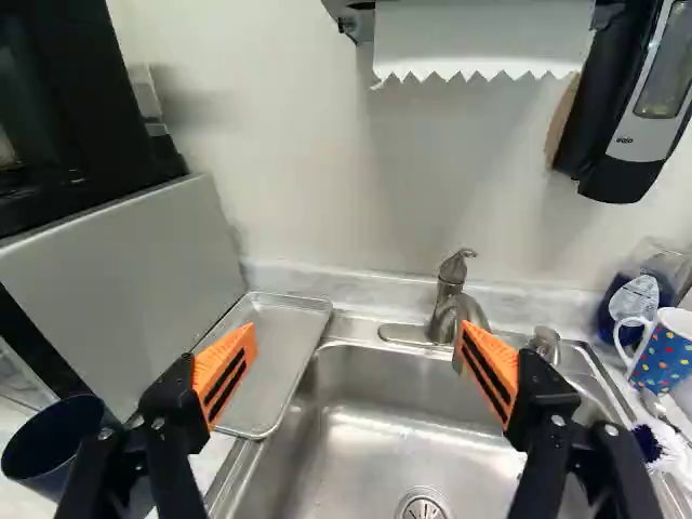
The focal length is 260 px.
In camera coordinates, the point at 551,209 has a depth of 44.7 cm.
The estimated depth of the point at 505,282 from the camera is 53.6 cm.
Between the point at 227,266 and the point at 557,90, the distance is 65.4 cm.
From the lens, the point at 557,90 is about 36.3 cm away.
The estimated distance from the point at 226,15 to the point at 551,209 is 63.1 cm.
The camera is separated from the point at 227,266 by 54.9 cm.
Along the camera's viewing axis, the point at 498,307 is 54.0 cm out.
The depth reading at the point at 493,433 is 51.0 cm.
